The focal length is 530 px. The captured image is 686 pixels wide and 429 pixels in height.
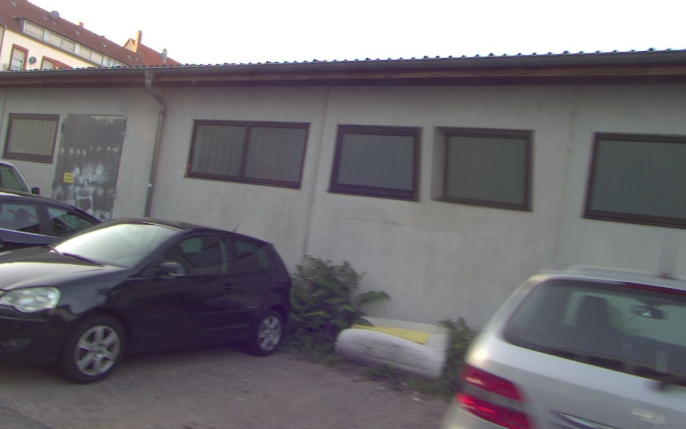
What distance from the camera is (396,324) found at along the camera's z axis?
284 inches

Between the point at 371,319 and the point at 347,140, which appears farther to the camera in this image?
the point at 347,140

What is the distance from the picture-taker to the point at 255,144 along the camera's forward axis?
348 inches

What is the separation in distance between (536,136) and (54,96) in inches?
396

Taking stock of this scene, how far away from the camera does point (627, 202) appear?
6.25 metres

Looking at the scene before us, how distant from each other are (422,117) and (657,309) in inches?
218

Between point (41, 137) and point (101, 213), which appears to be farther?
point (41, 137)

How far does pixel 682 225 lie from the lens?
6.00 meters

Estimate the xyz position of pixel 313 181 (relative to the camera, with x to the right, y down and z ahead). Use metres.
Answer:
(-0.47, -0.50, 8.26)

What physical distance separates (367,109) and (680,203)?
420 centimetres

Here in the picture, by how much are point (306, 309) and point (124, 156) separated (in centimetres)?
532

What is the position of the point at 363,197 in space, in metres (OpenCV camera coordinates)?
(0.29, -0.24, 7.81)

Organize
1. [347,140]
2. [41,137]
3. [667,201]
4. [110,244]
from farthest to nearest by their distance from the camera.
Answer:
[41,137] > [347,140] > [667,201] > [110,244]

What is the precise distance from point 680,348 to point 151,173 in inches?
364

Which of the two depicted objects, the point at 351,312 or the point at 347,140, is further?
the point at 347,140

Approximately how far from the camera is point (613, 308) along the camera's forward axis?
2270mm

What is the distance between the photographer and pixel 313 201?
820cm

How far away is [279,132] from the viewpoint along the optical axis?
341 inches

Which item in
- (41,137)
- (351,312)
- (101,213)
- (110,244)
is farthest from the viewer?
(41,137)

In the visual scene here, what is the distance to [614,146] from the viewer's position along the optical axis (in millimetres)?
6413

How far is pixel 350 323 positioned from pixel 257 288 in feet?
6.02

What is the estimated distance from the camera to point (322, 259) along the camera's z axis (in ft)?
26.3

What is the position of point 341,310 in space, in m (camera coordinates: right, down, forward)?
(-0.02, 1.24, 7.03)
